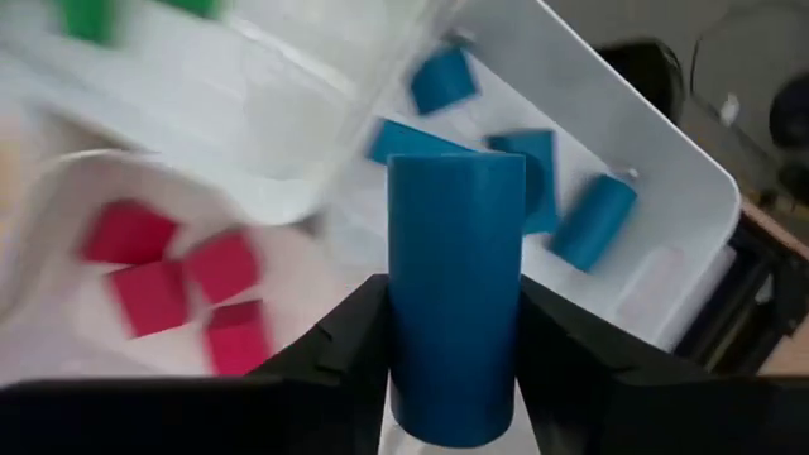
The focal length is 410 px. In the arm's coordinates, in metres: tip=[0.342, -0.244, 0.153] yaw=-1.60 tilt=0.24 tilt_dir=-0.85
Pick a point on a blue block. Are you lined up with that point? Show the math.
Blue block: pixel (455, 297)
Going straight down, the gripper lands at: (443, 296)
Gap right in the image ≈ -0.005 m, ignoring height (the point only appears right of the landing spot because of the viewpoint)
Gap up in the image ≈ 0.011 m
Image right, in the arm's axes = (cos(yaw), sin(yaw)) = (cos(-1.60), sin(-1.60)) = (-0.029, -1.000)
Image up, in the arm's axes = (-sin(yaw), cos(yaw)) = (1.000, -0.029)
Move = gap right * image right + gap up * image up = -0.005 * (-0.029, -1.000) + 0.011 * (1.000, -0.029) = (0.011, 0.005) m
New position = tip + move = (0.342, -0.244) + (0.011, 0.005) = (0.353, -0.239) m
Distance to move = sqrt(0.011^2 + 0.005^2) = 0.012 m
Lined up (within 0.02 m)? 0.012 < 0.02, so yes
